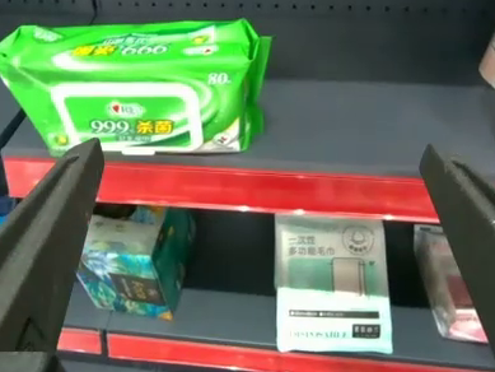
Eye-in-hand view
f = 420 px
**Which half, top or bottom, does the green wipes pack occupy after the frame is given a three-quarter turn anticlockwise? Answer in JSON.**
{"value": "top"}

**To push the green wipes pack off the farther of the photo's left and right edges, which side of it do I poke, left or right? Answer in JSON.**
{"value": "left"}

